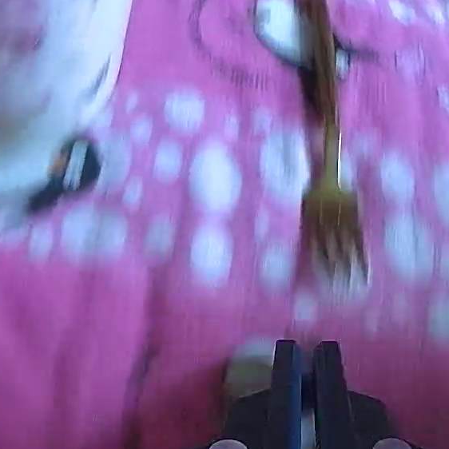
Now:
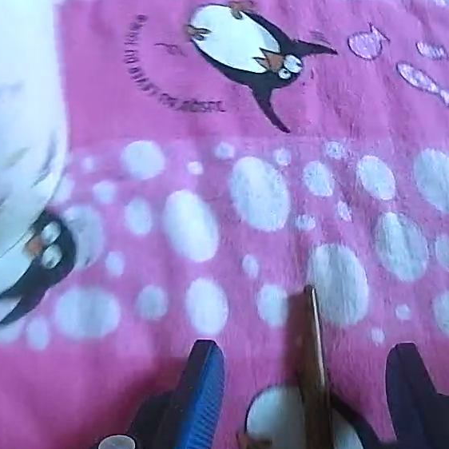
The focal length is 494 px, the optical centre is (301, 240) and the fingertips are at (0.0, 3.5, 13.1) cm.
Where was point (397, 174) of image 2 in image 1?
[417, 183]
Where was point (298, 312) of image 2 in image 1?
[297, 282]
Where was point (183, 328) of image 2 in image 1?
[183, 269]
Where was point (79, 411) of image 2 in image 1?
[62, 324]
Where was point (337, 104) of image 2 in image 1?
[374, 108]
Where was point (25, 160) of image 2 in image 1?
[78, 74]
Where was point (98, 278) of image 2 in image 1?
[114, 205]
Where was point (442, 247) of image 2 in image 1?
[447, 260]
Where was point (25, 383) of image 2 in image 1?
[16, 286]
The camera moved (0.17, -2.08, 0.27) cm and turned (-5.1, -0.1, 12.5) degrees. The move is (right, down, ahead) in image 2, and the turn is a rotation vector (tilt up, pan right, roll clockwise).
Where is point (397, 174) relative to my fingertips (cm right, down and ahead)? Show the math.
Same point in image 1: (417, 183)
Lens distortion: small
Without the rotation = (417, 183) rotated by (5.1, 0.1, -12.5) degrees = (400, 114)
Parallax in y = 114 - 174 = -60 px
Pixels from centre = 114 - 240 = -126 px
Depth = (focal length · move down - pixels from centre · move ahead) / parallax = (494 · (-2.08) - (-126) · 0.27) / (-60) = (-1027.52 - (-34.02)) / (-60) = -993.5 / (-60) = 16.6 cm
Right of the camera = (x - centre x) · depth / focal length = (397 - 301) · 16.6 / 494 = 3.2 cm
Down from the camera = (y - centre y) · depth / focal length = (174 - 240) · 16.6 / 494 = -2.2 cm
Offset = (right, down, depth) - fingertips = (3.2, -2.2, 16.6) - (0.0, 3.5, 13.1) = (3.2, -5.7, 3.5) cm
Would the fingertips close on that exact spot? no
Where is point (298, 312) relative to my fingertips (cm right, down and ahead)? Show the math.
Same point in image 1: (297, 282)
Lens distortion: small
Without the rotation = (297, 282) rotated by (5.1, 0.1, -12.5) degrees = (302, 238)
Parallax in y = 238 - 312 = -74 px
Pixels from centre = 238 - 240 = -2 px
Depth = (focal length · move down - pixels from centre · move ahead) / parallax = (494 · (-2.08) - (-2) · 0.27) / (-74) = (-1027.52 - (-0.54)) / (-74) = -1026.98 / (-74) = 13.9 cm
Right of the camera = (x - centre x) · depth / focal length = (298 - 301) · 13.9 / 494 = -0.1 cm
Down from the camera = (y - centre y) · depth / focal length = (312 - 240) · 13.9 / 494 = 2.0 cm
Offset = (right, down, depth) - fingertips = (-0.1, 2.0, 13.9) - (0.0, 3.5, 13.1) = (-0.1, -1.5, 0.8) cm
Would the fingertips close on that exact spot? maybe
